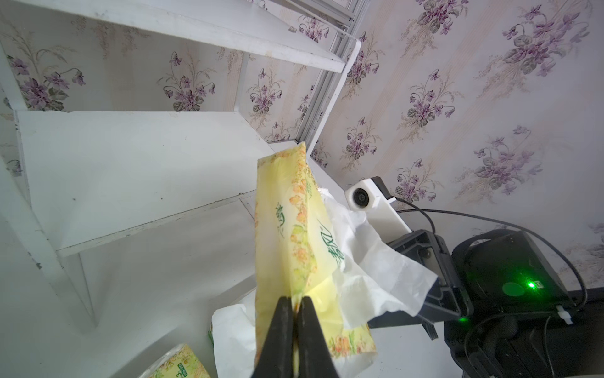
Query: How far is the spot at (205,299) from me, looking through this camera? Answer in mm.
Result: Roughly 332 mm.
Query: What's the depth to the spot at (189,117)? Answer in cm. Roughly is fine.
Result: Roughly 36 cm.
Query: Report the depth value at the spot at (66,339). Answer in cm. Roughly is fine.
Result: Roughly 25 cm.
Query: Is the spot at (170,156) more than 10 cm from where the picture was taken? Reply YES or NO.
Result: YES.
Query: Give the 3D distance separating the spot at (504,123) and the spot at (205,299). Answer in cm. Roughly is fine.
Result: Roughly 69 cm.
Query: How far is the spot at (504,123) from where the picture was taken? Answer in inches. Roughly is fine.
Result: Roughly 19 in.
